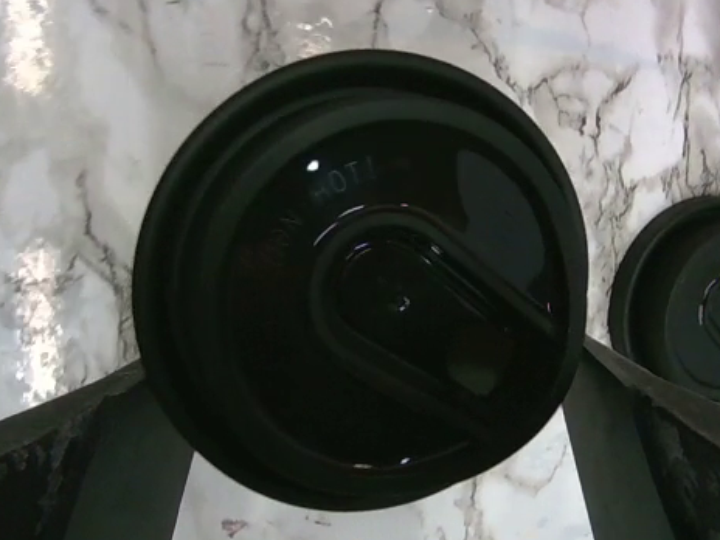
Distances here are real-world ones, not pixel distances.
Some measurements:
Please compute the straight-line distance between pixel (179, 101) and pixel (241, 461).
around 12.1 centimeters
ok so pixel (143, 467) and pixel (588, 196), which one is further away from the camera in this shot
pixel (588, 196)
whats closer to the camera pixel (179, 101) or pixel (683, 453)
pixel (683, 453)
I want to know how far pixel (241, 461) is from the camera.
around 11.0 centimeters
Say whether pixel (236, 514) sits closer to the lens than pixel (452, 380) does. (yes/no)
no
